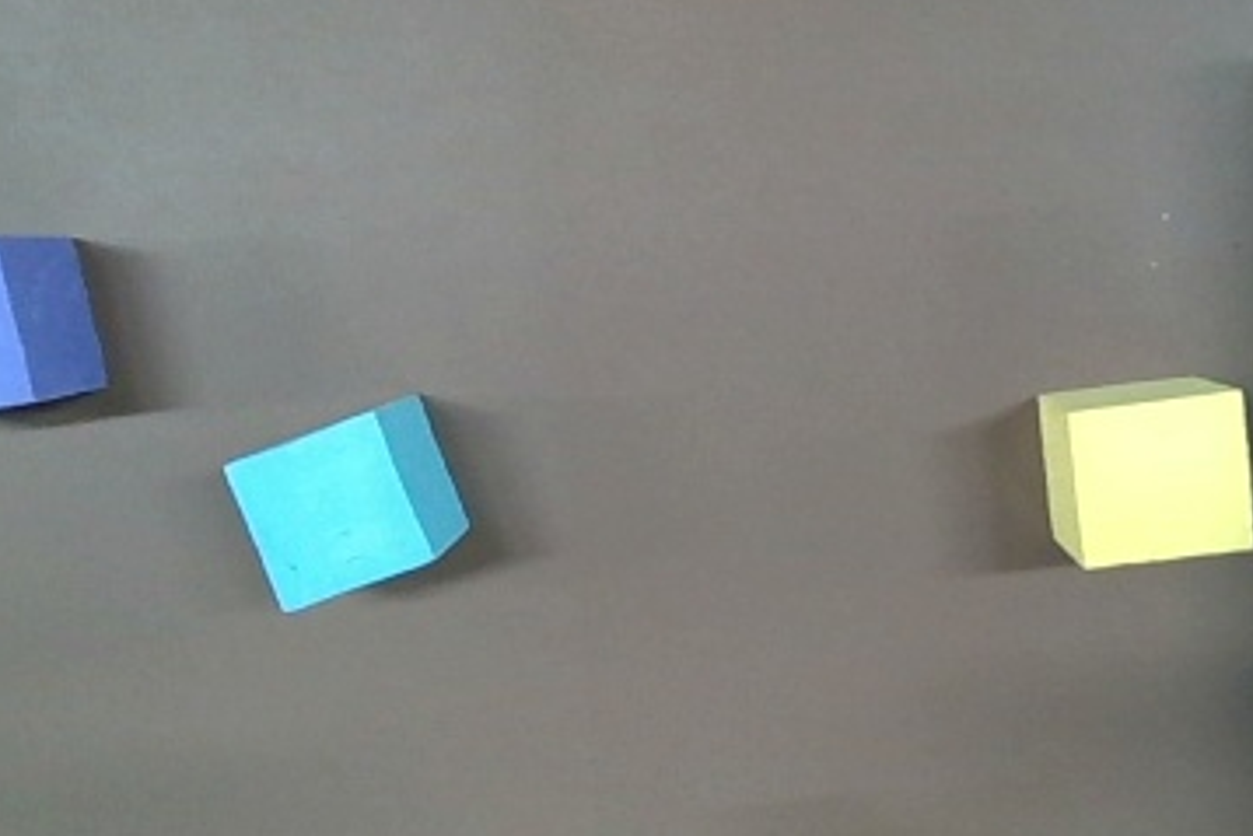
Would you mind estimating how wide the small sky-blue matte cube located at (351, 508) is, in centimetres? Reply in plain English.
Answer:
The small sky-blue matte cube located at (351, 508) is roughly 7.6cm across.
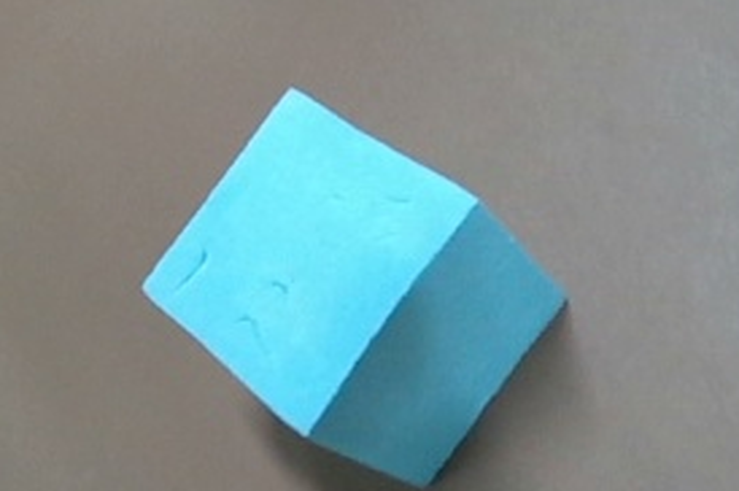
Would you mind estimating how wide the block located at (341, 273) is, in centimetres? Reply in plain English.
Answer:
The block located at (341, 273) is roughly 8.2cm across.
